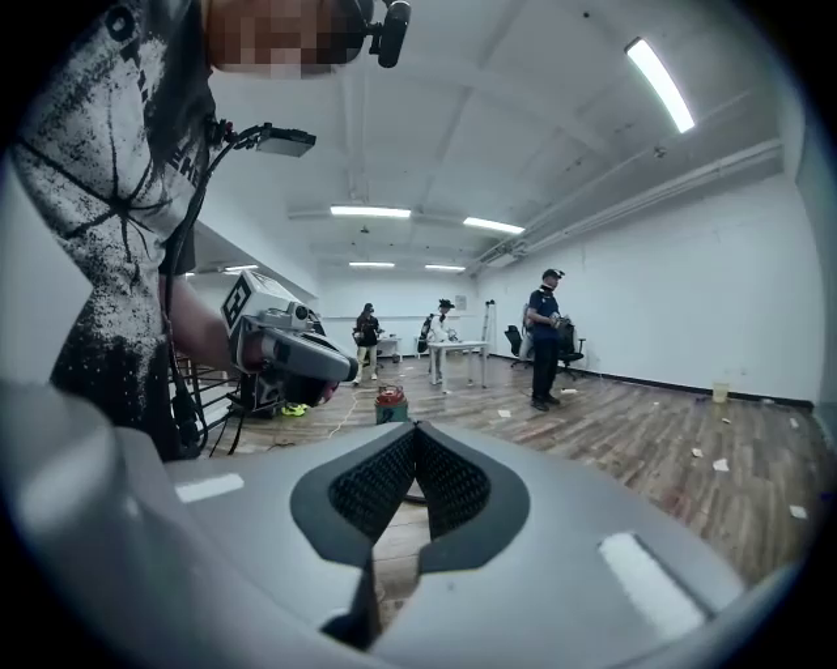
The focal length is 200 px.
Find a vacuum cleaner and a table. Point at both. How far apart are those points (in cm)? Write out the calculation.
Vacuum cleaner: pixel (389, 407), depth ≈ 171.3 cm
Table: pixel (444, 348), depth ≈ 300.3 cm
Gap across the image ≈ 77.1 cm
Depth gap = 300.3 − 171.3 = 129.0 cm
Distance = √(gap across the image² + depth gap²) = √(77.1² + 129.0²) = 150.3 cm
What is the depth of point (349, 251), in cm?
526.9
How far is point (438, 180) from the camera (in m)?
3.110
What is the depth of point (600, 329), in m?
2.855
